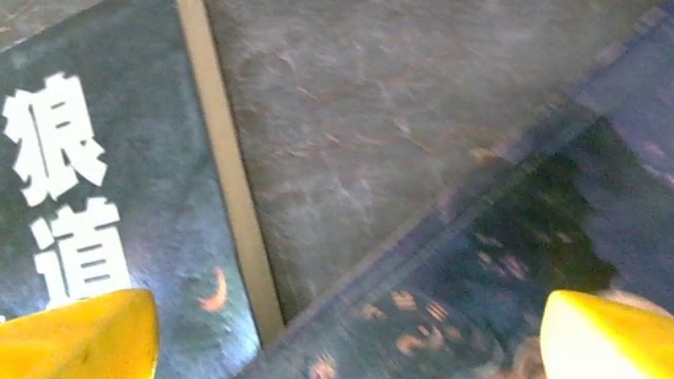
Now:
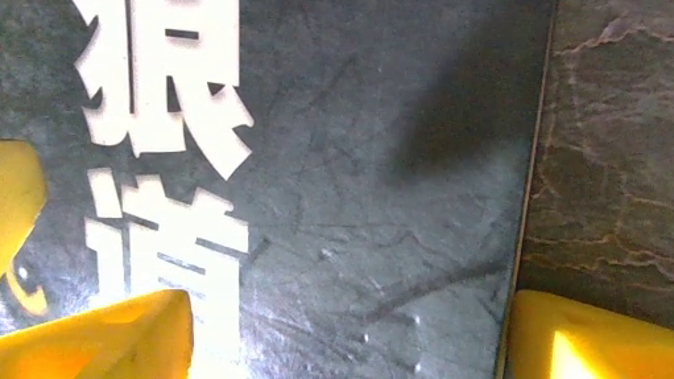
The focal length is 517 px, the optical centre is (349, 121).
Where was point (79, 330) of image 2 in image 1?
on the gripper
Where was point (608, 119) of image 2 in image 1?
[255, 91]
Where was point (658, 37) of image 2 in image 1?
[263, 51]
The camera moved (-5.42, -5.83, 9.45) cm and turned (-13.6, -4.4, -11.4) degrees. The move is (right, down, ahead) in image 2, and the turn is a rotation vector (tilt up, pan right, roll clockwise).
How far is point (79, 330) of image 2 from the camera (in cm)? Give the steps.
Match in image 1: it moves with the camera, so can't triangulate
Depth by eye ≈ 7.3 cm
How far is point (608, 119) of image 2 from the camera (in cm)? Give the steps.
Match in image 1: (255, 91)
Lens distortion: small
With the camera's turn undone = (255, 91) rotated by (13.6, 4.4, 11.4) degrees = (313, -50)
Parallax in x = 313 − 608 = -295 px
Pixels from centre = 313 − 349 = -36 px
Depth = (focal length × move right − pixels from centre × move ahead) / parallax = (517 × (-5.42) − (-36) × 9.45) / (-295) = (-2802.14 − (-340.2)) / (-295) = -2461.94 / (-295) = 8.3 cm
